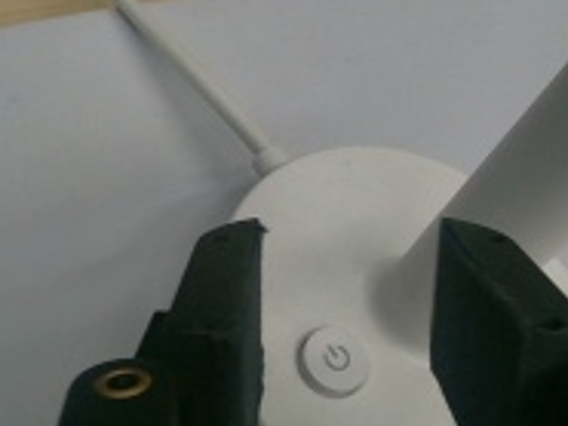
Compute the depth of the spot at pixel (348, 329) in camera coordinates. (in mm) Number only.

152

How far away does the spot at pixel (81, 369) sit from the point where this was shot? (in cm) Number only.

16.0

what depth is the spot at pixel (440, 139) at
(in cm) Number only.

23.9

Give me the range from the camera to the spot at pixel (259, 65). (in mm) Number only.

232

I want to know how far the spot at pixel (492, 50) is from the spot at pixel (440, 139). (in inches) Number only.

2.5

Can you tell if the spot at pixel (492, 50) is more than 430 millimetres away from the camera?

no

